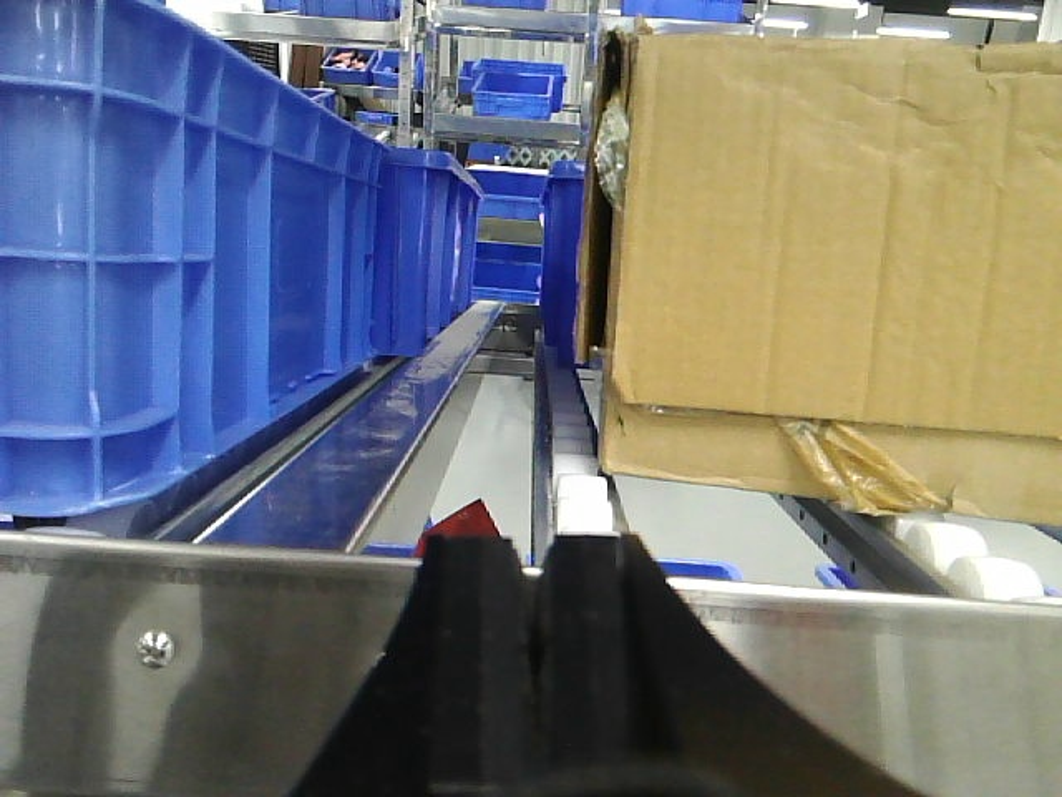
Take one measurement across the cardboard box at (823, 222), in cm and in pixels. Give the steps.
True span ≈ 18.6 cm
Opposite edges: (818, 495), (828, 40)
Span in the image = sqrt((828 - 818)^2 + (495 - 40)^2) = 455 px
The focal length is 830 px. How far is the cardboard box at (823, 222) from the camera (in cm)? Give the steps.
Depth = focal length * true span / span in the image = 830 * 18.6 / 455 = 33.9 cm
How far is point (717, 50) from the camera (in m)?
0.337
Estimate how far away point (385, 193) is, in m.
0.649
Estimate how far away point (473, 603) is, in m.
0.097
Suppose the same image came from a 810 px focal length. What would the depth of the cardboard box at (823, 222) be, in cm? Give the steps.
Depth = focal length * true span / span in the image = 810 * 18.6 / 455 = 33.1 cm
